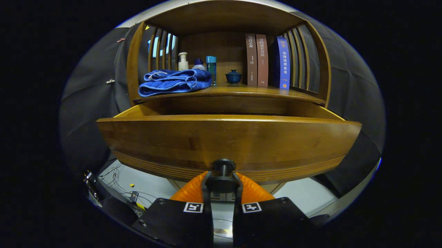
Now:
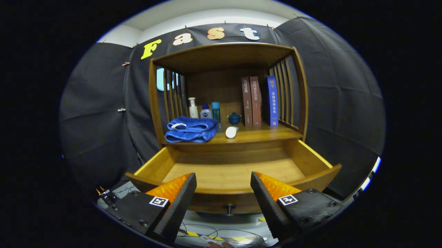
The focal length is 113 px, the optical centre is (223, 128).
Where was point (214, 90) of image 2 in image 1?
[212, 48]
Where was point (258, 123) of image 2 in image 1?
[264, 82]
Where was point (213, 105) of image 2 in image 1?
[208, 59]
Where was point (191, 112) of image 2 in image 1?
[180, 68]
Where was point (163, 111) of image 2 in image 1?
hidden
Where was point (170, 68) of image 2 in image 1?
[162, 27]
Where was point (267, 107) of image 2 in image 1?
[276, 68]
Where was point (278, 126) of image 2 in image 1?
[290, 89]
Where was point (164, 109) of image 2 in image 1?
hidden
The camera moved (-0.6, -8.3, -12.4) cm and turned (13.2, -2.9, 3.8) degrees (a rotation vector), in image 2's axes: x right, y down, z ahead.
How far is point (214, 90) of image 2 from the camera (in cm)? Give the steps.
In image 1: (212, 48)
Lens distortion: too large to triangulate
Depth by eye ≈ 65.1 cm
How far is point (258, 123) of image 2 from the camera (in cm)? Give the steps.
In image 1: (264, 82)
Lens distortion: too large to triangulate
Depth by eye ≈ 52.1 cm
